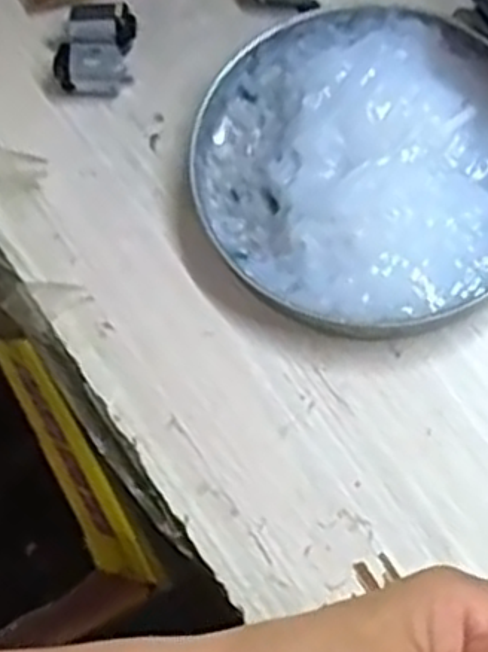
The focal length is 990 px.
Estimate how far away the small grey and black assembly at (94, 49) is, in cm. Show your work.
Edges: (94, 2), (94, 96)
True size ≈ 4.0 cm
Apparent size = 96 − 2 = 94 px
Distance from the camera = focal length × true size / apparent size = 990 × 4.0 / 94 = 42.1 cm
